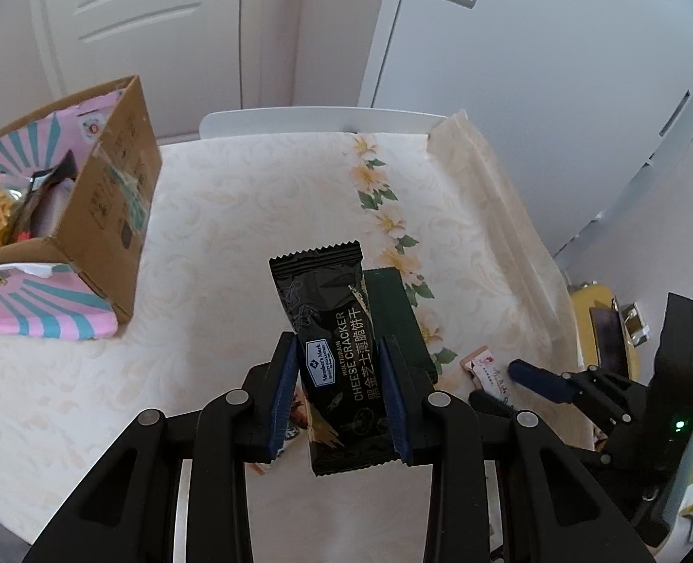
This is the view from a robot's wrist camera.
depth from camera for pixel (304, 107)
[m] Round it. Roughly 0.27 m.
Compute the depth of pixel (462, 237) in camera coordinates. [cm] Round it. The camera is 27 cm from pixel (462, 237).
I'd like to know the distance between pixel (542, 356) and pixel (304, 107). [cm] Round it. It comes to 33 cm.
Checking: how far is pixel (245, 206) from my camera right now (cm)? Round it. 24 cm.
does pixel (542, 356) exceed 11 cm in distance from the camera yes
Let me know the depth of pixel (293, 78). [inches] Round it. The camera is 37 in from pixel (293, 78).
